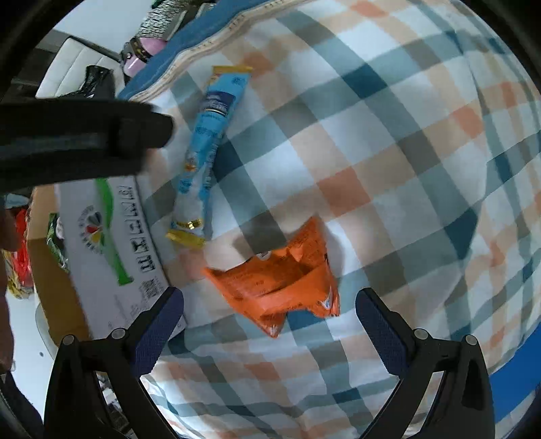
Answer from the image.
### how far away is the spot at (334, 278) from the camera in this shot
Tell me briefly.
About 15.5 cm from the camera.

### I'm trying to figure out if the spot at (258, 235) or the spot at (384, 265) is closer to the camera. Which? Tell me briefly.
The spot at (384, 265), it seems.

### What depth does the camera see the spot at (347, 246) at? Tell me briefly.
Depth: 15.4 cm.

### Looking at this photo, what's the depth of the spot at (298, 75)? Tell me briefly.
About 14.8 cm.

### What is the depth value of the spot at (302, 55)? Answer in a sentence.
I'd say 14.2 cm.

